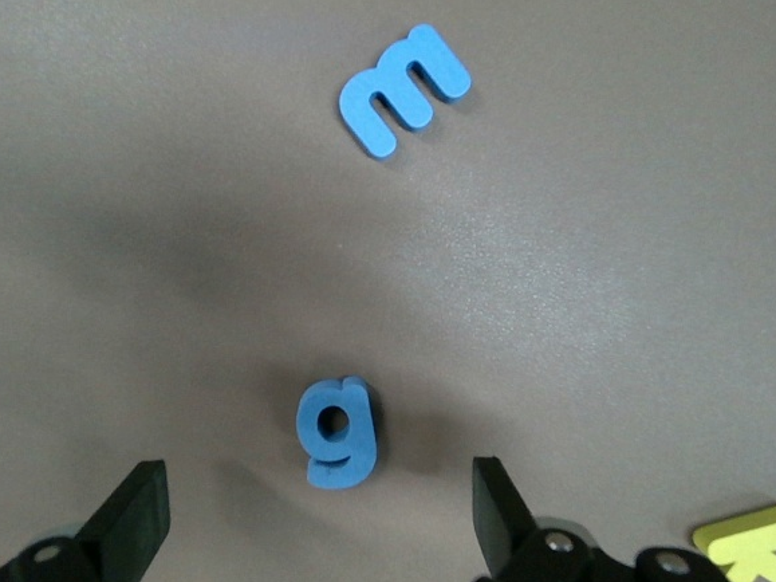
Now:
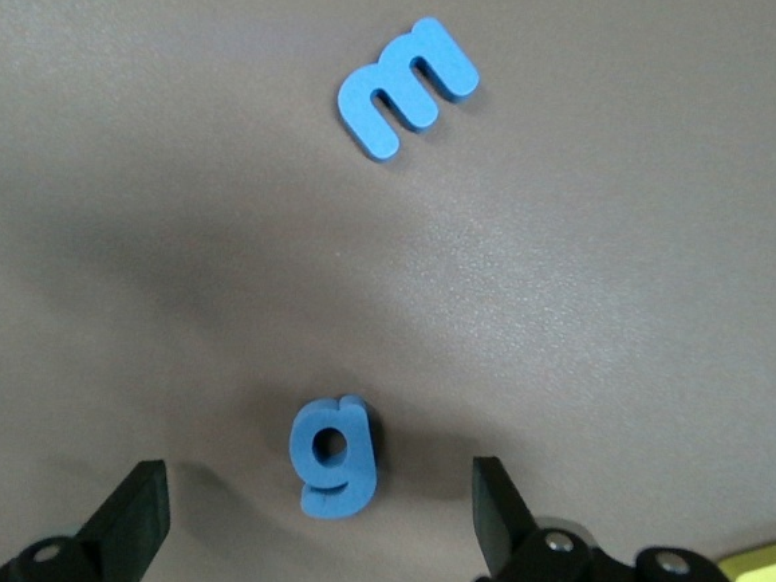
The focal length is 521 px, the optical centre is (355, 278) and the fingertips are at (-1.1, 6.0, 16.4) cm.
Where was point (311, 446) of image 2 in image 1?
[317, 423]
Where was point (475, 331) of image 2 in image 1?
[468, 317]
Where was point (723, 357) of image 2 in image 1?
[701, 341]
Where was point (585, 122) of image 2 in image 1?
[572, 121]
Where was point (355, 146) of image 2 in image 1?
[356, 145]
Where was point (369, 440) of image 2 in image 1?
[369, 418]
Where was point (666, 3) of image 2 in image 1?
[650, 6]
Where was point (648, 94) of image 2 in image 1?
[632, 94]
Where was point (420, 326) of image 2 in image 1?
[417, 312]
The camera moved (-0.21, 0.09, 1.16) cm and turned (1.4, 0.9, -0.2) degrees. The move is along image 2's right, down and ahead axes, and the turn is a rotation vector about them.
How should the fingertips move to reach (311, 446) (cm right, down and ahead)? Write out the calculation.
In image 1: (317, 423)
Lens distortion: small
Without the rotation = (317, 423) rotated by (-1.4, -0.9, 0.2) degrees = (308, 437)
Shift in y = 437 − 446 = -9 px, too small to triangulate
Estimated depth ≈ 14.8 cm
Right of the camera = (x − centre x) × depth ÷ focal length = (311 − 355) × 14.8 ÷ 521 = -1.2 cm
Down from the camera = (y − centre y) × depth ÷ focal length = (446 − 278) × 14.8 ÷ 521 = 4.8 cm
Offset = (right, down, depth) − fingertips = (-1.2, 4.8, 14.8) − (-1.1, 6.0, 16.4) = (-0.1, -1.2, -1.6) cm
Between the fingers? maybe
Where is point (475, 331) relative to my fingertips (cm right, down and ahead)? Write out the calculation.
In image 1: (468, 317)
Lens distortion: small
Without the rotation = (468, 317) rotated by (-1.4, -0.9, 0.2) degrees = (460, 330)
Shift in x = 460 − 475 = -15 px
Pixels from centre = 460 − 355 = 105 px
Depth = (focal length × move right − pixels from centre × move ahead) ÷ shift = (521 × (-0.21) − 105 × 1.16) ÷ (-15) = (-109.41 − 121.8) ÷ (-15) = -231.21 ÷ (-15) = 15.4 cm
Right of the camera = (x − centre x) × depth ÷ focal length = (475 − 355) × 15.4 ÷ 521 = 3.5 cm
Down from the camera = (y − centre y) × depth ÷ focal length = (331 − 278) × 15.4 ÷ 521 = 1.6 cm
Offset = (right, down, depth) − fingertips = (3.5, 1.6, 15.4) − (-1.1, 6.0, 16.4) = (4.6, -4.4, -1.0) cm
Between the fingers? no
